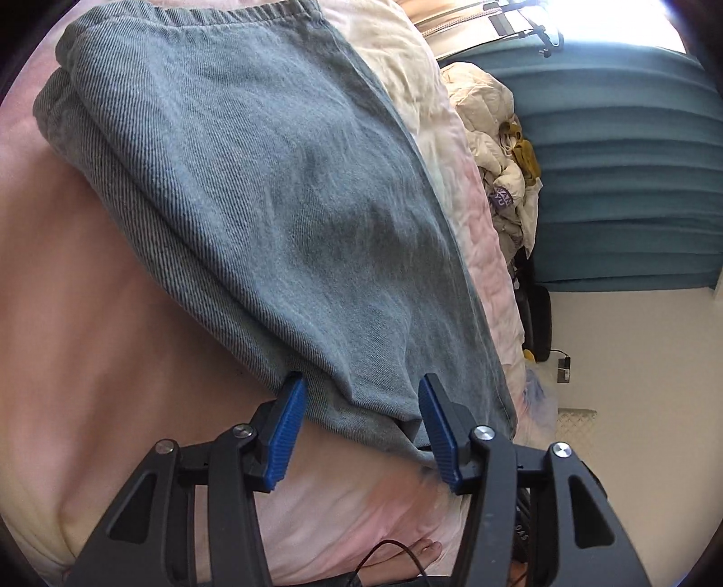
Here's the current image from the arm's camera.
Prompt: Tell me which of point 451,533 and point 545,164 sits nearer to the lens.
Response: Point 451,533

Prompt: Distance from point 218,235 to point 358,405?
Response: 0.116 meters

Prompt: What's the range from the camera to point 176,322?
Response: 0.089 meters

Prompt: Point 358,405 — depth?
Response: 0.152 meters

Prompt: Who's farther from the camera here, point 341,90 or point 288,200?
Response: Point 341,90

